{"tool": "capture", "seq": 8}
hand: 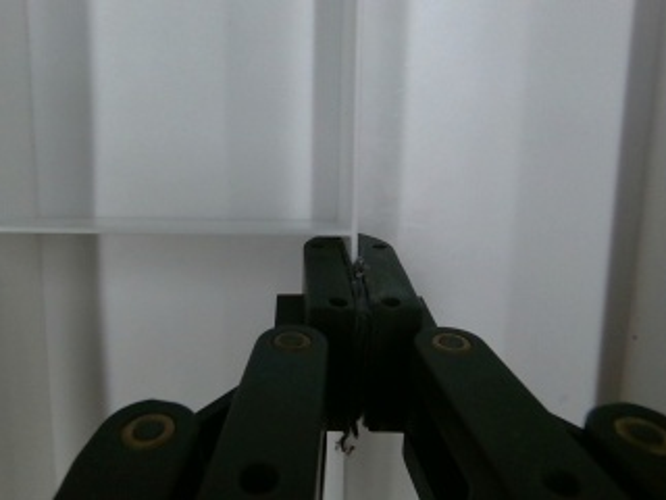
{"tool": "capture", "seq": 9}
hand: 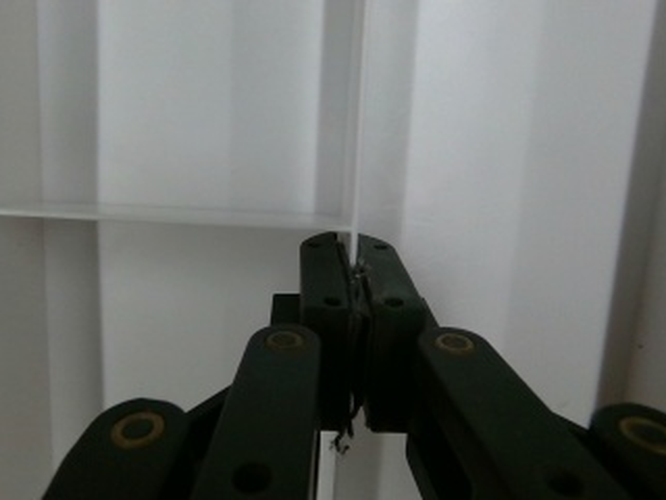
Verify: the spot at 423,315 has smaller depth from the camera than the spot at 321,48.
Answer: Yes.
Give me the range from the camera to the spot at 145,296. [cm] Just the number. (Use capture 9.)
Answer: 17.6
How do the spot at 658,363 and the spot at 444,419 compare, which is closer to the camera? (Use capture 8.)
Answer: spot at 444,419
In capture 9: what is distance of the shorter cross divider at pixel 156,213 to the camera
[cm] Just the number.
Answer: 16.2
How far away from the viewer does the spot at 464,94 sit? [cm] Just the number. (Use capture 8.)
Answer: 17.9
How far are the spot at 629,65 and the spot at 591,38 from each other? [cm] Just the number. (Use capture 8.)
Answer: 1.8
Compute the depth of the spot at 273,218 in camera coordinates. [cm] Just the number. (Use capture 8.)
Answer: 18.3
